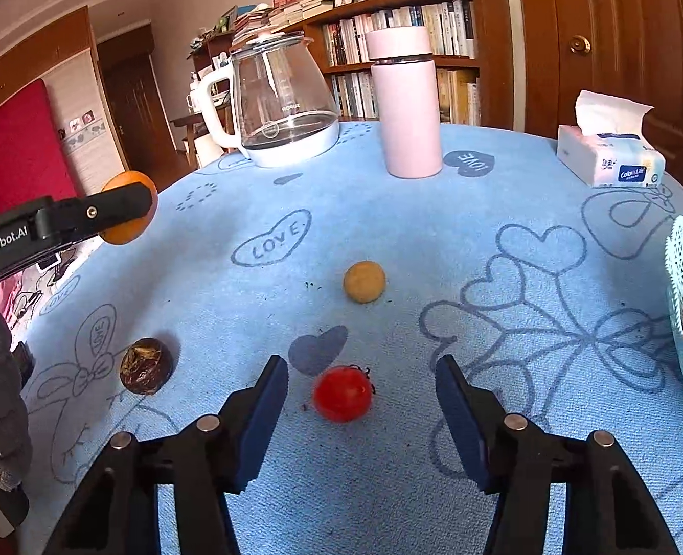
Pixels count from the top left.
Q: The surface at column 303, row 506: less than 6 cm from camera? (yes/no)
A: No.
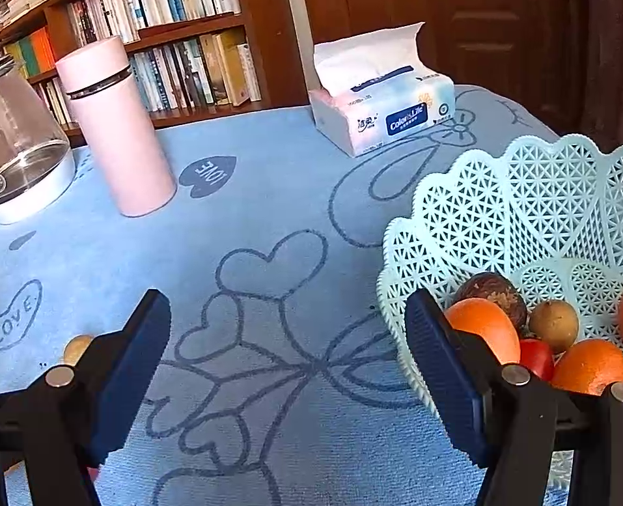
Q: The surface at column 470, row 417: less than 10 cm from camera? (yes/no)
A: Yes.
